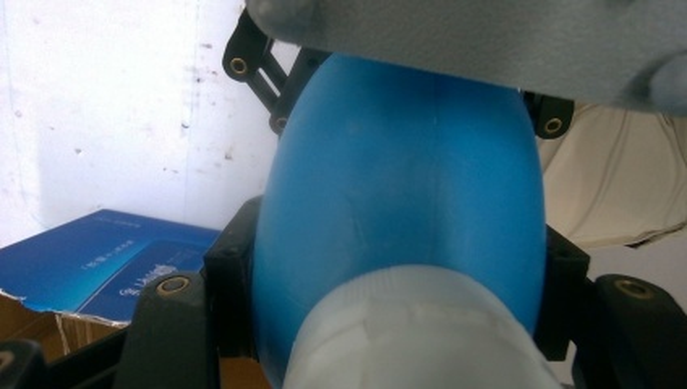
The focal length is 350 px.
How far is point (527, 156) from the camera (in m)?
0.07
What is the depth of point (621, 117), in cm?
33.1
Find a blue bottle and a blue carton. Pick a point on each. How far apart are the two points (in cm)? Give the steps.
Blue bottle: pixel (404, 187), depth ≈ 6.9 cm
Blue carton: pixel (80, 269), depth ≈ 26.2 cm
Offset in the image plane ≈ 21.8 cm
Depth offset = 26.2 − 6.9 = 19.3 cm
Straight-line distance = √(offset in the image plane² + depth offset²) = √(21.8² + 19.3²) = 29.1 cm
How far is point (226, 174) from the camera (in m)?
0.36
